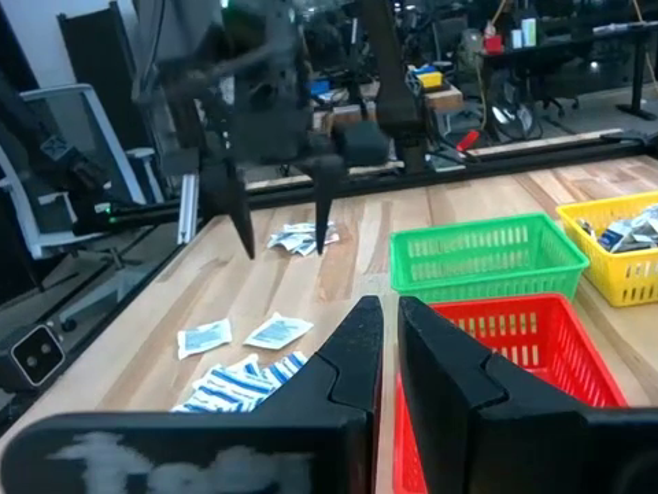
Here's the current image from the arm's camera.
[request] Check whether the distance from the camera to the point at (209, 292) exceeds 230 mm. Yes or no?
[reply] Yes.
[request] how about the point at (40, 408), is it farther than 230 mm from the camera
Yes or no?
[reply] Yes.
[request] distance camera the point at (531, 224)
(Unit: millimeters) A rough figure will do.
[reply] 419 mm.
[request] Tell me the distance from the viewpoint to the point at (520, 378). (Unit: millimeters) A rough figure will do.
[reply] 65 mm.
